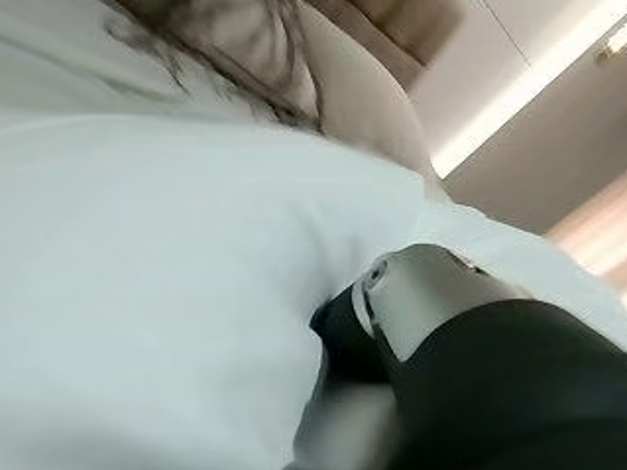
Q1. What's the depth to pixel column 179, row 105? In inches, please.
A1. around 33.7 inches

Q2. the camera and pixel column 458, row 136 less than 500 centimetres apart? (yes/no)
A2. yes

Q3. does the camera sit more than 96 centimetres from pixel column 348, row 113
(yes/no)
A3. yes

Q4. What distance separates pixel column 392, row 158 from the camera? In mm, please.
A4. around 1509 millimetres

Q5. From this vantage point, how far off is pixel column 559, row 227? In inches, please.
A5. around 108.9 inches

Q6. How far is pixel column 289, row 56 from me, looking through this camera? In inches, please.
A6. around 46.5 inches

